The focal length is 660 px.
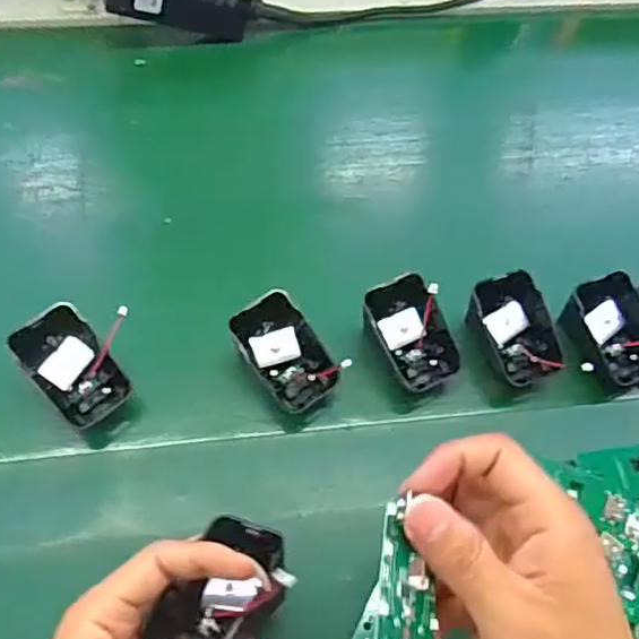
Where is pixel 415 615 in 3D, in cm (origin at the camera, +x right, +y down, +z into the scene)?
(3.6, 11.3, 24.6)

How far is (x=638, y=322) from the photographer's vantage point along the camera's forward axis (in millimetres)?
429

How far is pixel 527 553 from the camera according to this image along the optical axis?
10.03 inches

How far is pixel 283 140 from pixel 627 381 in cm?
47.9

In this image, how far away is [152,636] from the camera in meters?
0.284

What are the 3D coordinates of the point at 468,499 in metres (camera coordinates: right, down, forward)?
(0.065, 0.078, 0.283)

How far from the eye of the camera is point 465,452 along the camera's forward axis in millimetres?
268

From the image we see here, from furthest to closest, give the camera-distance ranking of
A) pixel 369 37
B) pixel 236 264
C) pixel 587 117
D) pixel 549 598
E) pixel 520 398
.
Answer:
pixel 236 264, pixel 369 37, pixel 587 117, pixel 520 398, pixel 549 598

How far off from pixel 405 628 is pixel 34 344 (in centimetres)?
26.0

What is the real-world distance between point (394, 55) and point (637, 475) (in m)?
0.520

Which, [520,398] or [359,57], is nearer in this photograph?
[520,398]

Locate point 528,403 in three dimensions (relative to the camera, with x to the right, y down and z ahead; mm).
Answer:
(133, 54, 419)

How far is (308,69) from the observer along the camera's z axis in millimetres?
724

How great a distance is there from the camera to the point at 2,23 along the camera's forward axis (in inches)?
23.73

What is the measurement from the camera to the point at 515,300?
0.427 metres

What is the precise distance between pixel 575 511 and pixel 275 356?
0.201 metres

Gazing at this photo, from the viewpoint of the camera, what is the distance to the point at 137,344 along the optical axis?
802 millimetres

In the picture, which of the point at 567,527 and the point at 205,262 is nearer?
the point at 567,527

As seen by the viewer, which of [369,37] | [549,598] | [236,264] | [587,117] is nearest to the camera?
[549,598]

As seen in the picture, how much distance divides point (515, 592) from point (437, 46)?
2.047 ft

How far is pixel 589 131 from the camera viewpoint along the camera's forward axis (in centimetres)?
56.0

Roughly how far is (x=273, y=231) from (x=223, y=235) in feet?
0.198
